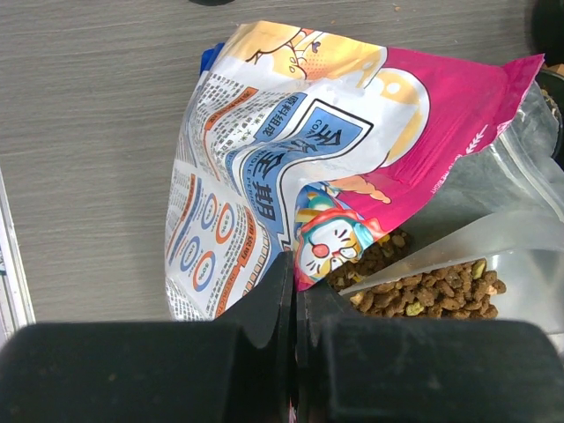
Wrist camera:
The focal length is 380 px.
Pixel column 526, row 44: less than 0.2 metres from camera?
1: Yes
2: No
2: No
How far into the scene is pixel column 155, row 255, counting from the camera?
1: 0.243 metres
2: 0.453 metres
2: 0.453 metres
How far does pixel column 36, row 314 lie from the point of view of this shot?
1: 0.466 metres
2: 0.309 metres
3: 0.703 metres
4: 0.205 metres
1: 0.466 metres
What's the camera's distance to pixel column 30, row 137?
1: 0.913 metres
2: 1.929 metres
3: 0.205 metres
4: 0.432 metres
4: 0.432 metres
